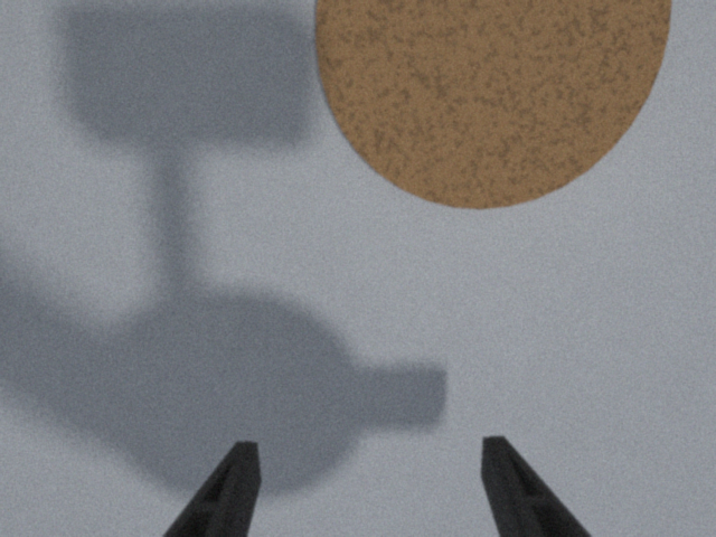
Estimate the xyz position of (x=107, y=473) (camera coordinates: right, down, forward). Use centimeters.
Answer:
(-9.4, 7.8, 19.0)

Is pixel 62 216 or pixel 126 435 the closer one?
pixel 62 216

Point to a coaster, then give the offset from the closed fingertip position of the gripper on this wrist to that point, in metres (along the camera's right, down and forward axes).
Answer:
(488,88), offset (0.033, -0.104, 0.001)

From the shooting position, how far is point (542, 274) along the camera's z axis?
0.531 feet

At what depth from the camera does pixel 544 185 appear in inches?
5.87

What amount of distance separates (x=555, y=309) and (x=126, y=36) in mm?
155

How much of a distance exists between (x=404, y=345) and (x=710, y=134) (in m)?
0.112

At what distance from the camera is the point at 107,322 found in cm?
17.0

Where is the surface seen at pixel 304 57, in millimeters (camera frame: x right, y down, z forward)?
(-15, -60, 143)

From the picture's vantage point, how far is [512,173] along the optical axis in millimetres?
148

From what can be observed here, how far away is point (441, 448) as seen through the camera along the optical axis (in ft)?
0.600

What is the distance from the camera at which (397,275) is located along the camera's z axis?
0.535 ft

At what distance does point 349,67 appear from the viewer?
14.0 centimetres

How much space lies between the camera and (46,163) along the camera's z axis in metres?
0.154

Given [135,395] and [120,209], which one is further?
[135,395]

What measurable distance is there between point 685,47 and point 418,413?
0.139 metres

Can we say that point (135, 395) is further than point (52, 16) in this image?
Yes

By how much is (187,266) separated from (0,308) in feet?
0.219
